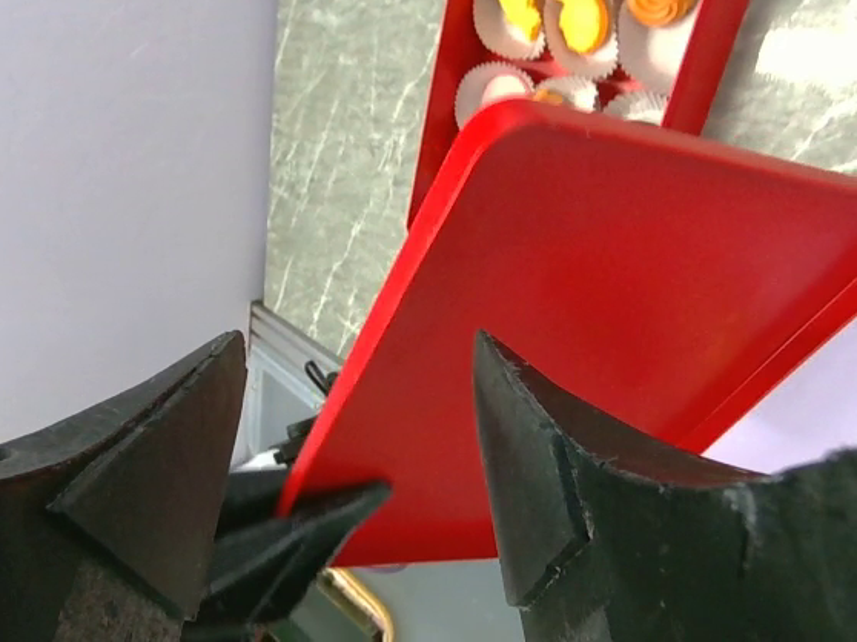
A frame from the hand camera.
Picture-wise, does getting the red box seen at (463, 51) to the red lid seen at (664, 269) require moving it down or up? -> Down
Would advancing the gripper 28 inches along its pointing direction leave the fingertips short of the point level with the red box seen at (463, 51)? -> No
In the picture, is the red box seen at (463, 51) further left or further right than the red lid seen at (664, 269)? -> Left
Thinking about the red box seen at (463, 51), would the red lid seen at (664, 269) need to go farther away from the camera or closer to the camera to end up in the same spot? -> Farther
